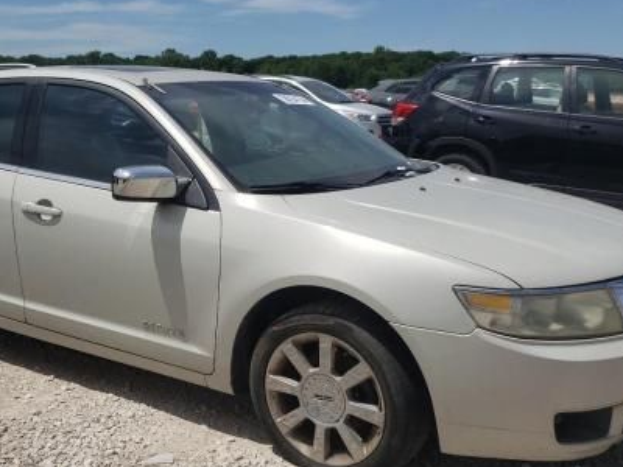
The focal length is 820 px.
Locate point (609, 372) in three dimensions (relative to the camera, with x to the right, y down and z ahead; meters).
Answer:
(1.02, 0.48, 2.91)

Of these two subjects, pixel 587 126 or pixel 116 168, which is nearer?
pixel 116 168

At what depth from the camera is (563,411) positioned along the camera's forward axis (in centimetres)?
290

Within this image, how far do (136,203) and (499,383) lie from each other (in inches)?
66.9

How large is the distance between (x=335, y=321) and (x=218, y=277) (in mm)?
558

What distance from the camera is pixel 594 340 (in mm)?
2943

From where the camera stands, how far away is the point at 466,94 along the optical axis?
360 inches

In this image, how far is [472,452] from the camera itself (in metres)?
3.02

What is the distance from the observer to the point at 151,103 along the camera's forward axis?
12.2ft

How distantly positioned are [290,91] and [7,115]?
1538 millimetres

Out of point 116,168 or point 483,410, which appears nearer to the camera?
point 483,410

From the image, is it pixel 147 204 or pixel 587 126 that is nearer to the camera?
pixel 147 204

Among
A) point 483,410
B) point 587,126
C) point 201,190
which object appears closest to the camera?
point 483,410

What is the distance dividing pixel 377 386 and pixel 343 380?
140 millimetres

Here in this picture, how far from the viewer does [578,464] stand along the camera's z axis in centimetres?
336

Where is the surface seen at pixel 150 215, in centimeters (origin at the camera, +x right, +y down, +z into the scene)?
(-69, -8, 351)

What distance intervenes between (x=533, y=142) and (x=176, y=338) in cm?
598

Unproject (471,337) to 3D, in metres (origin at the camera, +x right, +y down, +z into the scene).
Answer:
(0.55, 0.36, 2.87)

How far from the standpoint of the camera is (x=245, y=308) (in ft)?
10.8

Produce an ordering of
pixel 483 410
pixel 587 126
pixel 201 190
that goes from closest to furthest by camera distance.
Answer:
pixel 483 410, pixel 201 190, pixel 587 126

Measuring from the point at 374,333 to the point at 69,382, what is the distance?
190 cm

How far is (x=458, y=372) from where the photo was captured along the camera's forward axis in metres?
2.91

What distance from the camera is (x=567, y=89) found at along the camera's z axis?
8.53m
